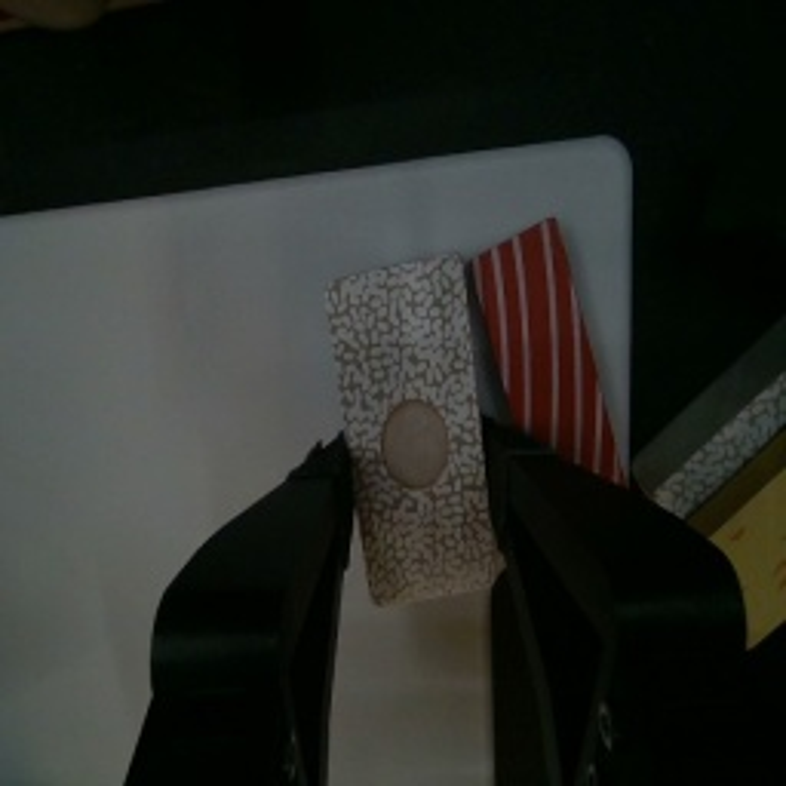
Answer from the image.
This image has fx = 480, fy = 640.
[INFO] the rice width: 34 millimetres
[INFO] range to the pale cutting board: 163 millimetres
